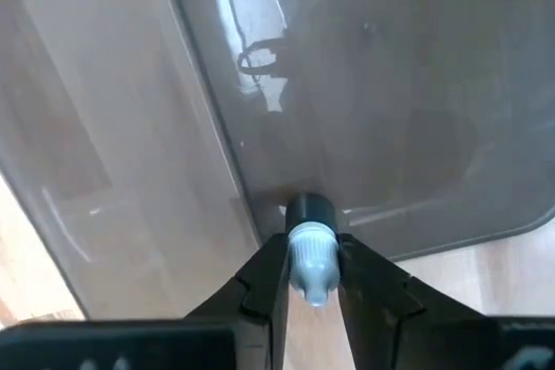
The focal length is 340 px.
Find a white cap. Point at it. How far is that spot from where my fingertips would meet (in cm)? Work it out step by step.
Where the fingertips would meet: pixel (315, 247), depth ≈ 10.9 cm
White cap: pixel (313, 240), depth ≈ 9.8 cm
Ahead = object depth - fingertip depth = 9.8 - 10.9 = -1.1 cm
Right of the fingertips ≈ -0.2 cm
Down from the fingertips ≈ -0.4 cm
Distance = sqrt(ahead^2 + right^2 + down^2) = sqrt((-1.1)^2 + (-0.2)^2 + (-0.4)^2) = 1.2 cm
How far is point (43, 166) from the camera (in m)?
0.132
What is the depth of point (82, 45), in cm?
11.5
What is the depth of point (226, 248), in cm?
13.9
